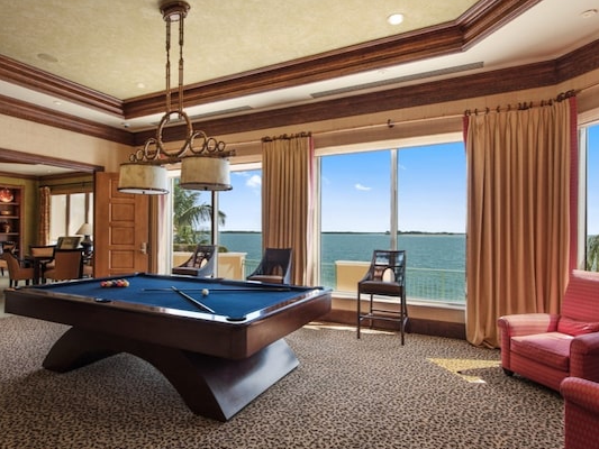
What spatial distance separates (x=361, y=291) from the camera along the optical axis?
436cm

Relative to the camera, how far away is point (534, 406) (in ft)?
8.63

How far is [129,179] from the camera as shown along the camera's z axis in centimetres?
295

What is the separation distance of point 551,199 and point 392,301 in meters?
2.17

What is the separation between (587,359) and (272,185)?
3.98 metres

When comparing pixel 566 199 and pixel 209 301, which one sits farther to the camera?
pixel 566 199

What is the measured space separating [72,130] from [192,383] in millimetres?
5160

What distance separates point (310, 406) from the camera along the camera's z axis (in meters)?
2.64

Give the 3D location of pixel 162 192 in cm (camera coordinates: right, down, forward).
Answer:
(-113, -26, 315)

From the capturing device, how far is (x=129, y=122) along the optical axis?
6.18 meters

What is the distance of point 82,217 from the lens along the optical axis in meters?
11.6

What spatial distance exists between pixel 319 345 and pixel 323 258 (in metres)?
1.62

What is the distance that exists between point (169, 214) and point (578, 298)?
6.05 metres

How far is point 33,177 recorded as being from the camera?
11.3 meters

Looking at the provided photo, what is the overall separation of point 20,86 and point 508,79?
5.72m

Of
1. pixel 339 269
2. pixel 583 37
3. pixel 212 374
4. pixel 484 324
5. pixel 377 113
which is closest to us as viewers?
pixel 212 374

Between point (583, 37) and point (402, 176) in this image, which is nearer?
point (583, 37)

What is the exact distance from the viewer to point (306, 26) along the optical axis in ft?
11.9

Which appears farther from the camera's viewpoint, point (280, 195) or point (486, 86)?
point (280, 195)

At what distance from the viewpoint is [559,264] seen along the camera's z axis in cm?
373

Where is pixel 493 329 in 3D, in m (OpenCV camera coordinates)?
(2.10, 1.14, 4.03)

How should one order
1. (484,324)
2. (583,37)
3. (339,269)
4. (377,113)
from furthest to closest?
(339,269)
(377,113)
(484,324)
(583,37)

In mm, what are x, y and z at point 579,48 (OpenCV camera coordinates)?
(2680, -1682, 3610)
